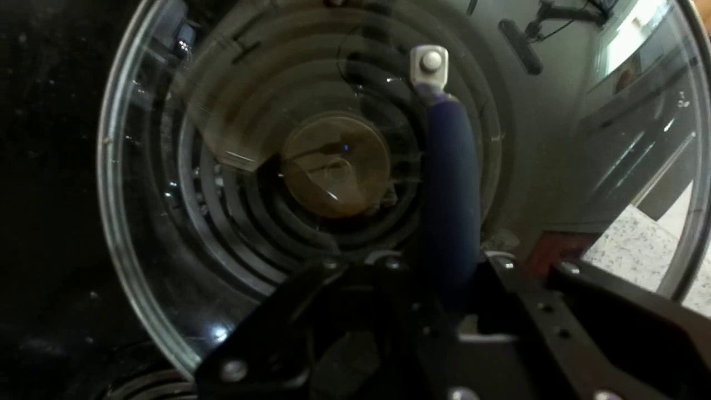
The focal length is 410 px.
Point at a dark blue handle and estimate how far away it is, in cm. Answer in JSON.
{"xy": [450, 225], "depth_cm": 11.7}
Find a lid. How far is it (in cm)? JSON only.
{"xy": [263, 149], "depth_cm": 22.7}
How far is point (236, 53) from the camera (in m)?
0.205
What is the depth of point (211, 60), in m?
0.203
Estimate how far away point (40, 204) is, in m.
0.239
